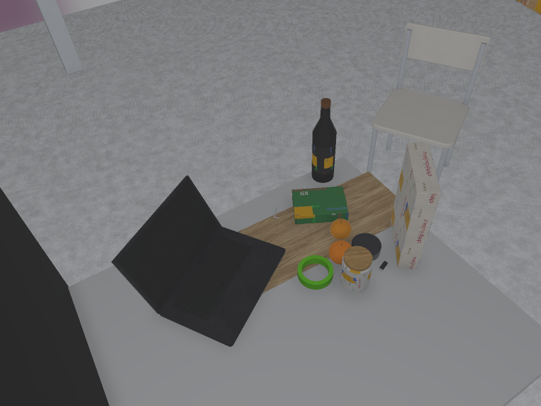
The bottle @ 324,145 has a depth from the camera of 1.39m.
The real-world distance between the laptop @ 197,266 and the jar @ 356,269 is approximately 0.46m.
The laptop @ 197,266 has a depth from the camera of 1.28m.
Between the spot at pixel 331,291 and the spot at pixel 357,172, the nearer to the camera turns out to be the spot at pixel 331,291.
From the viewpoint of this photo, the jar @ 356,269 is 1.12m away.
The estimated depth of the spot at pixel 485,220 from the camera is 2.48m.
